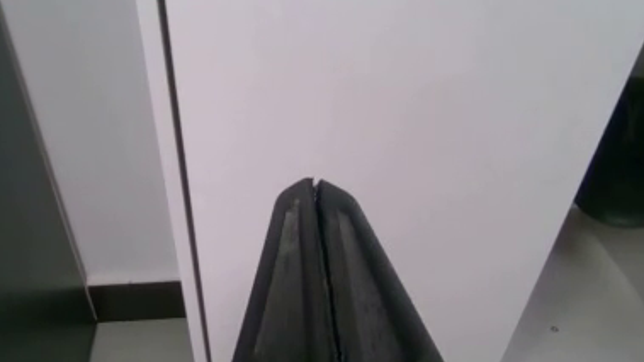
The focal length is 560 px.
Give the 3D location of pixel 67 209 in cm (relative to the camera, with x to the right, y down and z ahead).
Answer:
(-33.7, 3.8, 70.4)

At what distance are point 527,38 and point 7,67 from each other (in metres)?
0.50

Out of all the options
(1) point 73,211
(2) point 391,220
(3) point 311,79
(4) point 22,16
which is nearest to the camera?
(3) point 311,79

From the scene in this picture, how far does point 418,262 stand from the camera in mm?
433

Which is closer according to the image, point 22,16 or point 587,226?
point 22,16

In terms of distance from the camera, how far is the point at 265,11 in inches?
11.96

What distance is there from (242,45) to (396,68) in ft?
0.30

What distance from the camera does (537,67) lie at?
1.133 feet

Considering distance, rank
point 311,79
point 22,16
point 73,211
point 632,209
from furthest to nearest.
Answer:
point 73,211 > point 22,16 > point 632,209 > point 311,79

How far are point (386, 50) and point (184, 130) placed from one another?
131 millimetres

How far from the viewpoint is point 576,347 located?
0.64 meters

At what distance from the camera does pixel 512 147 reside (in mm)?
378

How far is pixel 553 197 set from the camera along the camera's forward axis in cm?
40.8

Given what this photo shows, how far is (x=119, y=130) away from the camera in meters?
0.65

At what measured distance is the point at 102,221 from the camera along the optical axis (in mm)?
722

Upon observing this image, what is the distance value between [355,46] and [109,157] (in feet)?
1.48

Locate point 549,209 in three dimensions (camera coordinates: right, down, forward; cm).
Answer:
(16.2, 2.2, 41.4)

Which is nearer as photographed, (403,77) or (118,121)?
(403,77)

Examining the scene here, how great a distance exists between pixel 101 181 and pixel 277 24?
465 millimetres

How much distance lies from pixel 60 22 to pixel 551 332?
0.65 meters

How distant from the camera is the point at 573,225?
2.606 feet

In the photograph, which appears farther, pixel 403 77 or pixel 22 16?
pixel 22 16

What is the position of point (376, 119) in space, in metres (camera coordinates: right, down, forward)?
(0.033, -0.037, 0.354)
